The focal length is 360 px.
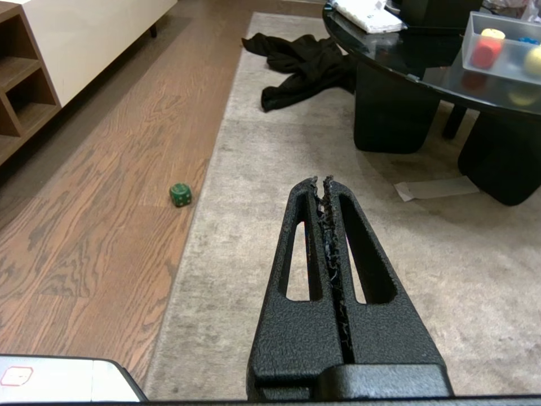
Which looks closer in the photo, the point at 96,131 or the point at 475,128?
the point at 475,128

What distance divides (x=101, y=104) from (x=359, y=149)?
0.958 metres

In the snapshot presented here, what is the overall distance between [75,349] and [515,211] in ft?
3.900

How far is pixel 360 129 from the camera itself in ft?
3.879

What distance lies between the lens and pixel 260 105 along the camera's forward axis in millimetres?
1429

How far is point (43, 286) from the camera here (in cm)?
82.5

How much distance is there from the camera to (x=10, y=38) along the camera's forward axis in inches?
38.83

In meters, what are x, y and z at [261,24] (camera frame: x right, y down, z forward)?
(-0.053, -1.016, 2.093)

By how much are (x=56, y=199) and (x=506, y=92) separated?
1.116 metres

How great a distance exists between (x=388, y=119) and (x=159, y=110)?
818 millimetres

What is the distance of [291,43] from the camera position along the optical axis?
5.449 ft

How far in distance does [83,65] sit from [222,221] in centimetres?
74.0

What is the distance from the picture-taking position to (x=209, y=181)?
1097 mm

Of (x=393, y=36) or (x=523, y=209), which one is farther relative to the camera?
(x=523, y=209)

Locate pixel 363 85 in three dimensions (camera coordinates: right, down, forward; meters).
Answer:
(0.273, -0.348, 1.084)

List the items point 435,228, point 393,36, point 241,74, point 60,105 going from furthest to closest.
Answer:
point 241,74
point 60,105
point 435,228
point 393,36

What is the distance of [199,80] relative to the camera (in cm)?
155.6

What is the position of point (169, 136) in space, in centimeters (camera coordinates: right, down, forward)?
(-34.4, -22.8, 126.3)

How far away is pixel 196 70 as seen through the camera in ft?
5.333

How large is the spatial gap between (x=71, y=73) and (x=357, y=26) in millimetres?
877

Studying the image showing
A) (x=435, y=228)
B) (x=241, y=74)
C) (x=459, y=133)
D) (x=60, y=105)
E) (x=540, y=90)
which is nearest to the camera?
(x=540, y=90)

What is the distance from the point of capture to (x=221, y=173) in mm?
1126

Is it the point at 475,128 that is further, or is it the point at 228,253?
the point at 475,128
